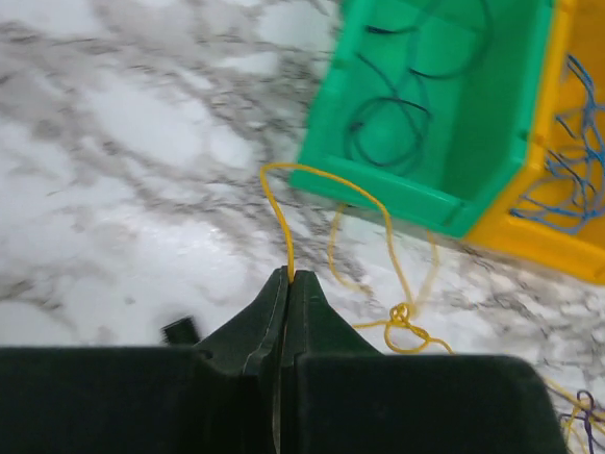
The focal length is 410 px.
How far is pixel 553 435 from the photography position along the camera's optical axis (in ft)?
0.095

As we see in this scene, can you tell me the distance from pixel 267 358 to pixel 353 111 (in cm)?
24.6

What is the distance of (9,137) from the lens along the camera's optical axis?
0.818 ft

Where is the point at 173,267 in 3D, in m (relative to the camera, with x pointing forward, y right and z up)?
(0.258, -0.081, -0.025)

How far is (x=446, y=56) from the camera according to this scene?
30.8 centimetres

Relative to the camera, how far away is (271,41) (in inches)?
11.37

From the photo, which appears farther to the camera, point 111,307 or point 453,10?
point 453,10

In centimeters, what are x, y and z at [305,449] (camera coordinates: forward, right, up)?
(2.8, 0.0, -1.6)

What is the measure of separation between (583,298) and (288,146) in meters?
0.258

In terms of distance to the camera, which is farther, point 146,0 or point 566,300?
point 566,300

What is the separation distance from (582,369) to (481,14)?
278mm

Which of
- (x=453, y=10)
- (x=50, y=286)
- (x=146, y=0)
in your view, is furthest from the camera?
(x=453, y=10)

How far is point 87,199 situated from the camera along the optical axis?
9.97 inches

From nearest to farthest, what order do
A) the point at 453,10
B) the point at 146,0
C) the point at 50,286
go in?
1. the point at 50,286
2. the point at 146,0
3. the point at 453,10

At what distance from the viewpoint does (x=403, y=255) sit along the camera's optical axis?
0.287 meters

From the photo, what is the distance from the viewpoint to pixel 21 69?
255 mm

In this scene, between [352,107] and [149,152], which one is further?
[352,107]

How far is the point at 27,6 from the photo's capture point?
261 millimetres

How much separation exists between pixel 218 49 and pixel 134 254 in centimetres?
14.9

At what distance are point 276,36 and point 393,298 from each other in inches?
7.95

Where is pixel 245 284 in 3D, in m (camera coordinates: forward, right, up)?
(0.265, -0.037, -0.037)

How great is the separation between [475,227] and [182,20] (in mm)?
239

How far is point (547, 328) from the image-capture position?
302 millimetres
